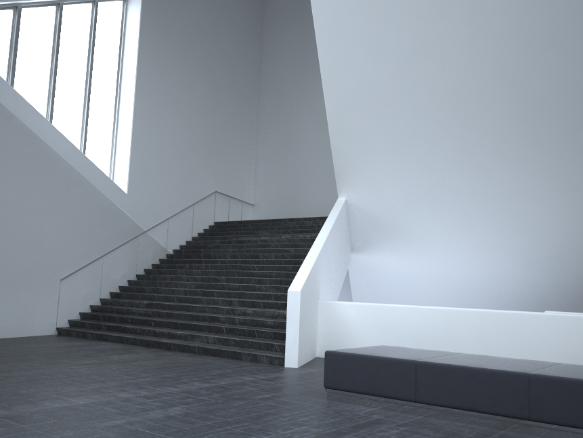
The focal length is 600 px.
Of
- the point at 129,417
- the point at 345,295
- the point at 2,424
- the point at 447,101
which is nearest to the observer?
the point at 2,424

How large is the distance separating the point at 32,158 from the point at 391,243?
9.12m

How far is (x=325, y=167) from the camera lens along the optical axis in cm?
2268

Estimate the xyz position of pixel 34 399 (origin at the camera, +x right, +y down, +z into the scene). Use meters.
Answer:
(-2.69, 1.89, 6.25)

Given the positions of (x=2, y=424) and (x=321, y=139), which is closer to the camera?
(x=2, y=424)

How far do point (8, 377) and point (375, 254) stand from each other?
11.1m

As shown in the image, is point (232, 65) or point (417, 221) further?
point (232, 65)

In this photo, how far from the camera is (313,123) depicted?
76.3 feet

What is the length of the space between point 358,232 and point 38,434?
1245 centimetres

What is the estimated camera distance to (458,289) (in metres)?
15.8

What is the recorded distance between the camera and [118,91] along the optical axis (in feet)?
55.7

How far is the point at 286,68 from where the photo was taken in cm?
2443

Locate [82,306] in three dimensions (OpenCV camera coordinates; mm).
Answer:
(-5173, 2157, 14794)

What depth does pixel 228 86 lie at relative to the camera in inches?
882

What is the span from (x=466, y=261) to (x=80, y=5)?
11870mm

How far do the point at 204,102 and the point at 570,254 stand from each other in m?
12.9

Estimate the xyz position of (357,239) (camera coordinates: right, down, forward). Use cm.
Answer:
(184, 58, 1689)

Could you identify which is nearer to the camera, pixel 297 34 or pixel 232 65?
pixel 232 65

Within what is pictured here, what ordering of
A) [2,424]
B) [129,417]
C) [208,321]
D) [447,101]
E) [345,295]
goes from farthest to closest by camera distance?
[345,295]
[208,321]
[447,101]
[129,417]
[2,424]

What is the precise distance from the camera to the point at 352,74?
41.0 ft

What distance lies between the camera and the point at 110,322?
45.9 feet

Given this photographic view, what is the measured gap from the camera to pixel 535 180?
38.5 ft

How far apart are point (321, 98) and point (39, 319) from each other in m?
13.8
